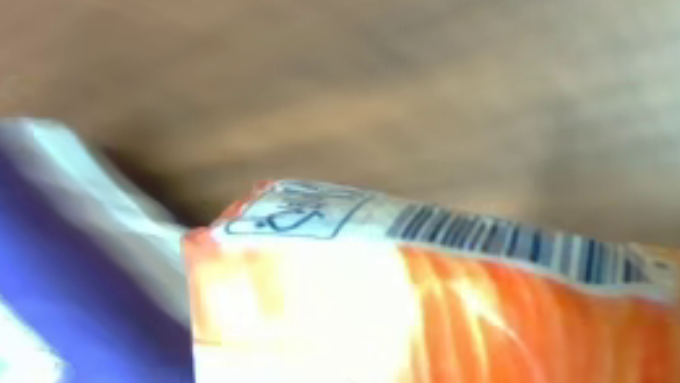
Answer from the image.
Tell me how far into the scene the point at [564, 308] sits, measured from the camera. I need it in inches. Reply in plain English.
From the lens, the point at [564, 308] is about 2.6 inches away.
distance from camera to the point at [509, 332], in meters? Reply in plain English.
Seen from the camera, the point at [509, 332] lies at a depth of 0.068 meters.
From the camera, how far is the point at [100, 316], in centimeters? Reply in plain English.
The camera is separated from the point at [100, 316] by 15.2 centimeters.
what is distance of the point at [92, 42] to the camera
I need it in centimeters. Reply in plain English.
The point at [92, 42] appears at a camera distance of 22.2 centimeters.
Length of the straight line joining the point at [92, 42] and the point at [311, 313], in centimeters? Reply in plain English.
In the real scene, the point at [92, 42] and the point at [311, 313] are separated by 16.4 centimeters, point to point.
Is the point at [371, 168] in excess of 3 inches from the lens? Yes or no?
yes
